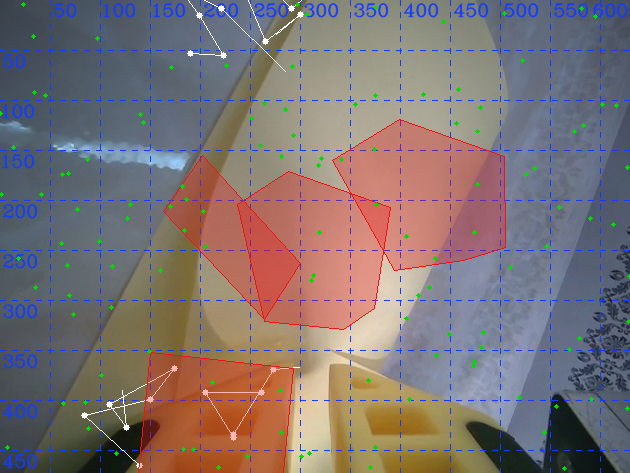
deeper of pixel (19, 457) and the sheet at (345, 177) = sheet at (345, 177)
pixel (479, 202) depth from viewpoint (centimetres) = 16.1
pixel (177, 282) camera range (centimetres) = 6.5
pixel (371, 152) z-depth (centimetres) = 9.4
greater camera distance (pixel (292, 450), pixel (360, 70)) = pixel (292, 450)
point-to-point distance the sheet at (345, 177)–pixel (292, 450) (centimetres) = 7.7
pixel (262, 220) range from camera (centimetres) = 7.5
